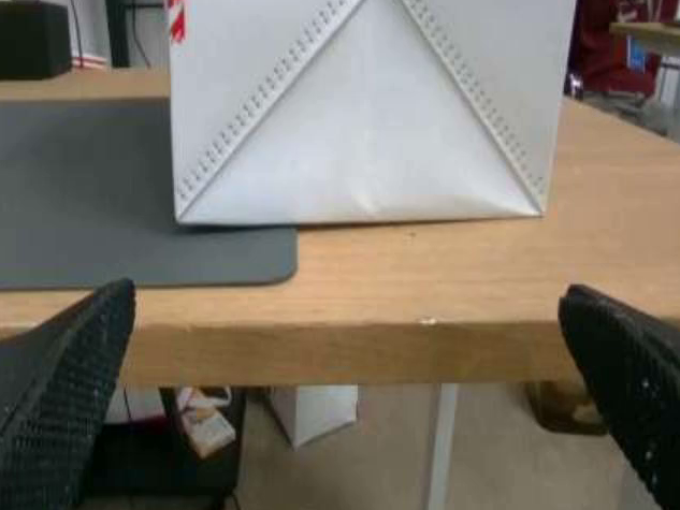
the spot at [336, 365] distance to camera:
18.0 cm.
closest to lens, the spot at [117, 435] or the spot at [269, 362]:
The spot at [269, 362].
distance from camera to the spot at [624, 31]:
142.5 cm.
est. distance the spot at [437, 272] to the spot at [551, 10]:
12.4 cm.
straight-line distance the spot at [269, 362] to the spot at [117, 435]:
121.6 cm.
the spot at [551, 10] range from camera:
26.5 cm.
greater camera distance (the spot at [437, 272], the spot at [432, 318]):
The spot at [437, 272].
